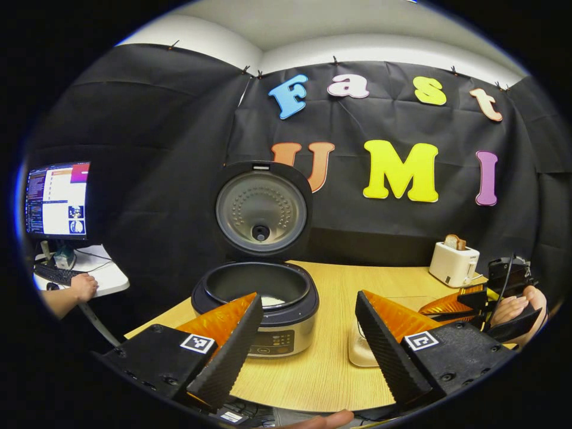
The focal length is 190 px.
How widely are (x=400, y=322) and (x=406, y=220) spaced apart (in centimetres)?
73.6

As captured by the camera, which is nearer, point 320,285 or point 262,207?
point 262,207

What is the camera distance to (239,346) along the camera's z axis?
8.0cm

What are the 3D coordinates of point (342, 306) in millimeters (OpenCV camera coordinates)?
(145, 285, 439)

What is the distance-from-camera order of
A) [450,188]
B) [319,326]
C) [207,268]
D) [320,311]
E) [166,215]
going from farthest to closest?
[207,268] → [166,215] → [450,188] → [320,311] → [319,326]

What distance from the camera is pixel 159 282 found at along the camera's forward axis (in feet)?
2.58

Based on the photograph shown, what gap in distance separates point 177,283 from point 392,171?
125.2 centimetres

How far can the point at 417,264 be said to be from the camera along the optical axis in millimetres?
669

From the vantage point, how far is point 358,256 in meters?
0.78

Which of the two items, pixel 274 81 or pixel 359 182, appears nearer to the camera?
pixel 359 182

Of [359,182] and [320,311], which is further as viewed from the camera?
[359,182]

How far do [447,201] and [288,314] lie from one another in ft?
2.58

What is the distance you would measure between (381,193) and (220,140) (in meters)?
0.91

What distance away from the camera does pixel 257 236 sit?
411 millimetres

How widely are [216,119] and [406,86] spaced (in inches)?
41.29

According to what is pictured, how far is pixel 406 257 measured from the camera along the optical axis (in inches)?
27.15

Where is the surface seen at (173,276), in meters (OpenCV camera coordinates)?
(-0.629, 0.373, 0.852)

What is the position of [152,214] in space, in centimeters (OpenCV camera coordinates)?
(-66.2, -0.1, 76.1)

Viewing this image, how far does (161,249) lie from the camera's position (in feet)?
2.64

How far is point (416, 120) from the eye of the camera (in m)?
0.59

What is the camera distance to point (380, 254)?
73.8 centimetres

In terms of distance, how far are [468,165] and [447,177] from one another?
14.2cm

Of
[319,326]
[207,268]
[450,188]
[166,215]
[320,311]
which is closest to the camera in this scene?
[319,326]
